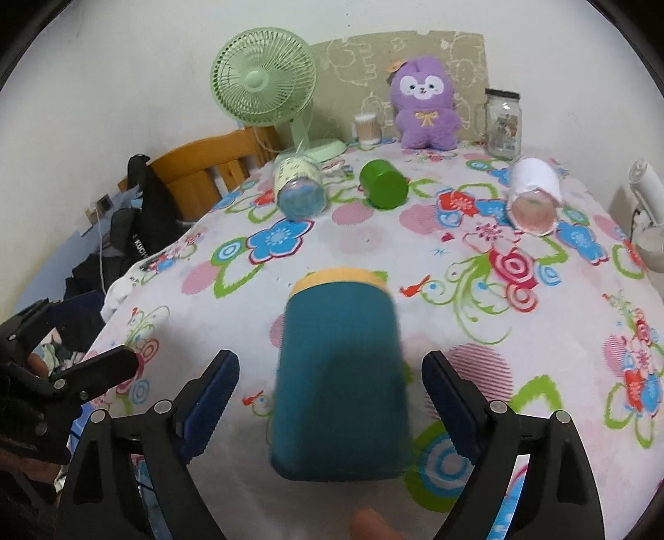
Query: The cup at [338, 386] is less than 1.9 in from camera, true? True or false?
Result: false
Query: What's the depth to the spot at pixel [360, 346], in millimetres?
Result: Roughly 110 mm.
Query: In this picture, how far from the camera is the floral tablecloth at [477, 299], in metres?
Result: The camera is 0.173 m from the floral tablecloth at [477, 299].
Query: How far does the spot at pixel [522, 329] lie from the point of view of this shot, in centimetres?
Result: 14.3 cm or so.
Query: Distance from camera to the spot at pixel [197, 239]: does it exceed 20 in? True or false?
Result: false
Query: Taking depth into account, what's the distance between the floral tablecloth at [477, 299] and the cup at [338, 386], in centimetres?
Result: About 13.6 cm apart.
